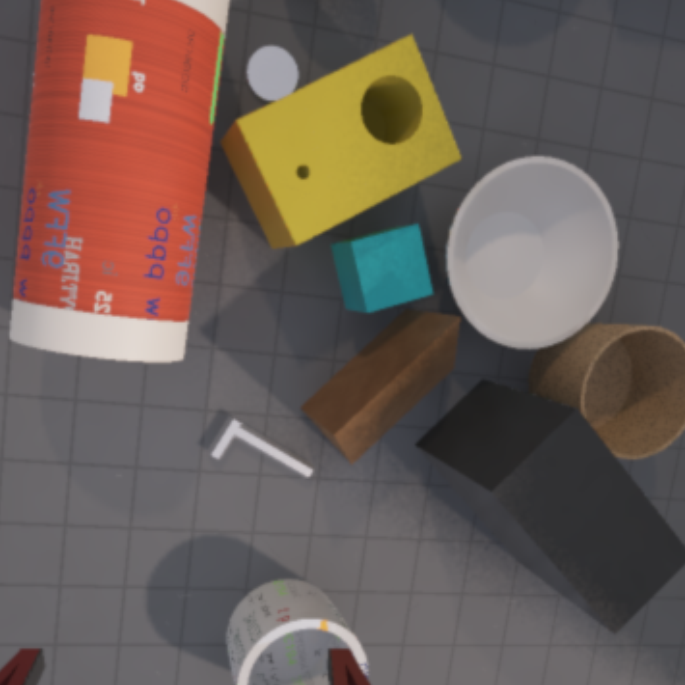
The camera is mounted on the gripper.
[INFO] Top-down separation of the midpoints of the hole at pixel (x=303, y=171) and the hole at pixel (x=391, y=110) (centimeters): 4.3 cm
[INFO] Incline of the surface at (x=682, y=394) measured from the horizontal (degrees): 88°
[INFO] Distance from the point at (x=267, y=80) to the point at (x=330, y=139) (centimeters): 5.7 cm
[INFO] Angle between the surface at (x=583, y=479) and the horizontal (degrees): 0°
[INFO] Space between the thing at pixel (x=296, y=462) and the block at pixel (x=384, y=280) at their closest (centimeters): 7.1 cm
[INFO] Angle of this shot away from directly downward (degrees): 18°
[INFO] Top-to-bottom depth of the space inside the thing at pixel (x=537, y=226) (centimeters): 2.6 cm
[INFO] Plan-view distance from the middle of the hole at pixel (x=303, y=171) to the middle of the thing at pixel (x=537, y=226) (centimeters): 11.6 cm
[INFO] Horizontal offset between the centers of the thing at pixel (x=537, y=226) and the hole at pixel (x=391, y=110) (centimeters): 9.4 cm
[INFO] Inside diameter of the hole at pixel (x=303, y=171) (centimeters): 0.6 cm
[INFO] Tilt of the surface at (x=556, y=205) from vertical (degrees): 40°
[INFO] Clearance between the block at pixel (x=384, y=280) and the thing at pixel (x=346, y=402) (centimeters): 0.8 cm
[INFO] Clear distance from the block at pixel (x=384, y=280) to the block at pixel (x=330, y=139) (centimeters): 1.0 cm
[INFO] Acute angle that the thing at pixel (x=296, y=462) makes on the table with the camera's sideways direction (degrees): 34°
